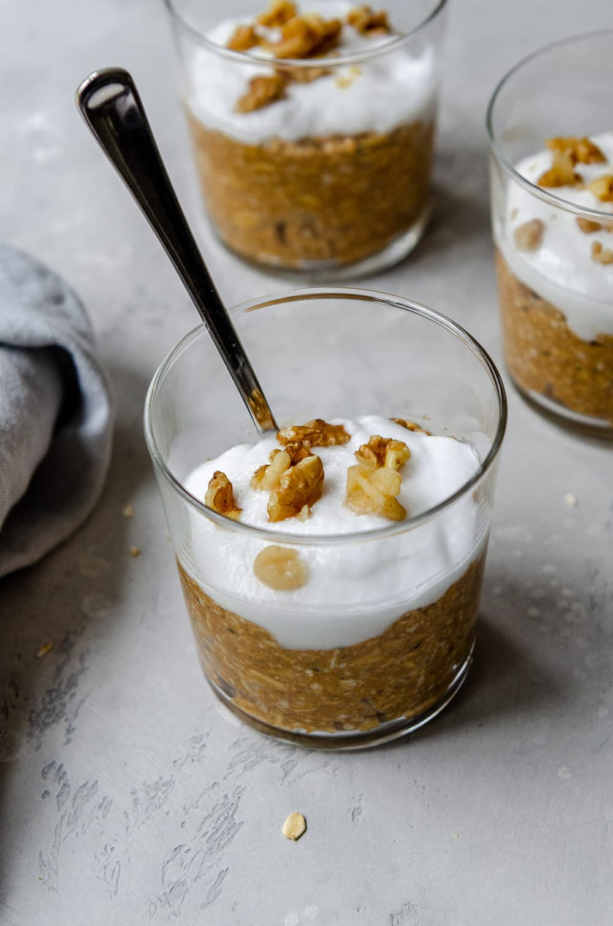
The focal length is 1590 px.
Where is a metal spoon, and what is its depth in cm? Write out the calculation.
Position in the image: (165, 215)
Edges: (95, 73), (268, 428)
Span in pixels = √((268 − 95)² + (428 − 73)²) = 395 px
Actual span ≈ 9.0 cm
Depth = focal length × actual span ÷ span in pixels = 1590 × 9.0 ÷ 395 = 36.2 cm
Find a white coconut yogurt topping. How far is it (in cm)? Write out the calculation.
Position in the image: (354, 565)
Edges: (192, 573), (476, 512)
Span in pixels = √((476 − 192)² + (573 − 512)²) = 290 px
Actual span ≈ 6.5 cm
Depth = focal length × actual span ÷ span in pixels = 1590 × 6.5 ÷ 290 = 35.6 cm
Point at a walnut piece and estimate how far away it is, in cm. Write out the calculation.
Position in the image: (314, 433)
Edges: (277, 433), (349, 435)
Span in pixels = √((349 − 277)² + (435 − 433)²) = 72 px
Actual span ≈ 1.8 cm
Depth = focal length × actual span ÷ span in pixels = 1590 × 1.8 ÷ 72 = 39.8 cm
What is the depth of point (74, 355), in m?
0.468
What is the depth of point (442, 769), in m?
0.403
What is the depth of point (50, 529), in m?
0.456
